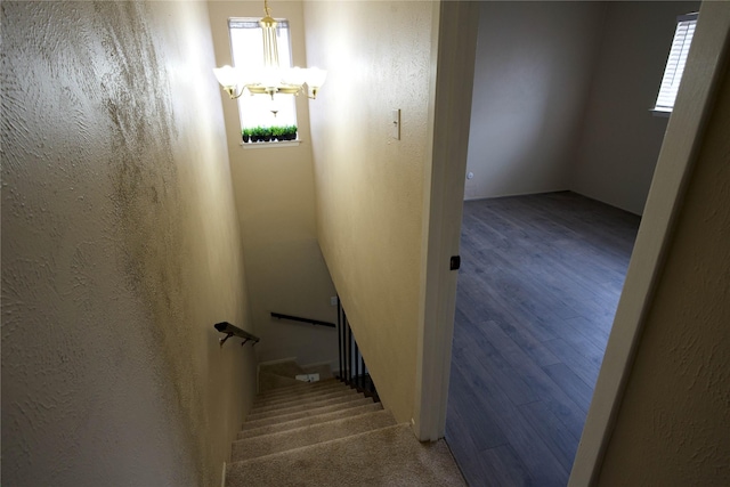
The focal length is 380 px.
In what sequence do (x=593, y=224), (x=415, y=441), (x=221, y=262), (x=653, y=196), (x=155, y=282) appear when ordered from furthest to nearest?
(x=593, y=224)
(x=221, y=262)
(x=415, y=441)
(x=155, y=282)
(x=653, y=196)

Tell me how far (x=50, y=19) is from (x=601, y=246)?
4683 mm

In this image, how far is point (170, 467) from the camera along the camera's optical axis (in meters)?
1.02

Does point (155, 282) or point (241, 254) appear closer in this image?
point (155, 282)

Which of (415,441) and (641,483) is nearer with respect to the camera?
(641,483)

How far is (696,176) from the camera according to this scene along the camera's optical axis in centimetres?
60

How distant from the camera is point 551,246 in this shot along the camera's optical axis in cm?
418

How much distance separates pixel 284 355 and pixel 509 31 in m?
5.70

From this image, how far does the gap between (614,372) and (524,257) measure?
3369mm

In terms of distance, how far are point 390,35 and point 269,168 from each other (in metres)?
3.34

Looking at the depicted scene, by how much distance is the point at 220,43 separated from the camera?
13.5 ft

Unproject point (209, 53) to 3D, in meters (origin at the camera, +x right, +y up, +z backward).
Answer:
(-1.43, 1.75, -3.49)

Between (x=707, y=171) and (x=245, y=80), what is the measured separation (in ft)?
8.00

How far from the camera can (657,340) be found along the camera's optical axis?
69 cm

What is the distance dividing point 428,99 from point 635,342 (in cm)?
94

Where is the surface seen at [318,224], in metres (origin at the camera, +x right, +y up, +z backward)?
(-0.61, 0.25, -5.00)

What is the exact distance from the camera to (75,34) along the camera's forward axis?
74cm

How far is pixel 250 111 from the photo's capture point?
4531 mm

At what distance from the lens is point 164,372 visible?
106cm

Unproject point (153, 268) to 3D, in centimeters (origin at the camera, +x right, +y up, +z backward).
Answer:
(-60, -7, -107)

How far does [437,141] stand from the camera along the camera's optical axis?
1303 mm

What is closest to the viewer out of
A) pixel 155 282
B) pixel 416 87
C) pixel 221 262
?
pixel 155 282

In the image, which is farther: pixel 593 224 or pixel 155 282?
pixel 593 224
